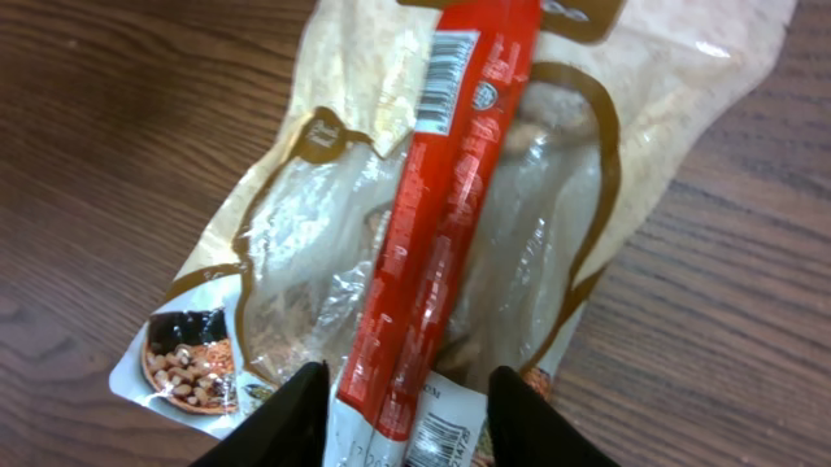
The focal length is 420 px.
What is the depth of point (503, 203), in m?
0.129
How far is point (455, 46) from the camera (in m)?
0.124
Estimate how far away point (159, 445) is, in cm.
18.5
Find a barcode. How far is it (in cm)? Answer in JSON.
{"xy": [455, 44], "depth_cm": 12.4}
